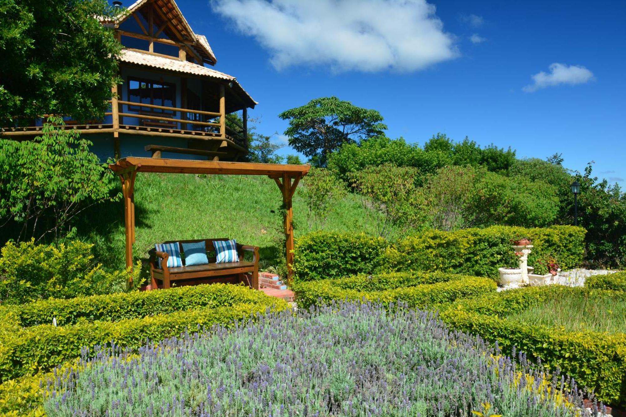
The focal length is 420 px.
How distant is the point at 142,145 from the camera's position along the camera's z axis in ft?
56.1

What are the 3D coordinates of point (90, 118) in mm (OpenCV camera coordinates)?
(-5469, -2217, 10344)

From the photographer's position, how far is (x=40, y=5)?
827 cm

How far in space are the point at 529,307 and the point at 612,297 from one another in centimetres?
159

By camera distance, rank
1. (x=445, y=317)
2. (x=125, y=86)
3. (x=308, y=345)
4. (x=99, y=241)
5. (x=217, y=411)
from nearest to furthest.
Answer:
(x=217, y=411), (x=308, y=345), (x=445, y=317), (x=99, y=241), (x=125, y=86)

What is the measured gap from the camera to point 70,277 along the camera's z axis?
6719 millimetres

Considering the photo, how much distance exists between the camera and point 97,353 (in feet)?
12.8

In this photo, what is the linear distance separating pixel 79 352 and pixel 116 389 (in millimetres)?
1786

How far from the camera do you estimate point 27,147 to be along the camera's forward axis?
28.5ft

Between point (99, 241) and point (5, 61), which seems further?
point (99, 241)

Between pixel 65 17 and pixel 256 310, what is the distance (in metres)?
7.97

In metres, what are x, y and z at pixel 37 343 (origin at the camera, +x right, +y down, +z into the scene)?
(-2.85, 1.39, 4.35)

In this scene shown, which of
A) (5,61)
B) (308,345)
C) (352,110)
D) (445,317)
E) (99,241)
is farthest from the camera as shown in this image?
(352,110)

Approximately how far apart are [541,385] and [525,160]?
51984mm

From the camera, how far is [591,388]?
416 centimetres

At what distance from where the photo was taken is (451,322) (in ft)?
16.3

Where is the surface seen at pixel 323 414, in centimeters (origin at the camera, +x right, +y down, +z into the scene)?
(7, 140, 287)

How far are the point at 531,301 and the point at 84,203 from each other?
1199 centimetres

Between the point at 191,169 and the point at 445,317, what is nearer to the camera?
the point at 445,317

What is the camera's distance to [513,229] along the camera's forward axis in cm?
1123

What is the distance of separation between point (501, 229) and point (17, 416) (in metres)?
10.6

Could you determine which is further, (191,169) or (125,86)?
(125,86)

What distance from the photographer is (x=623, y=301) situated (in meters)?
6.41
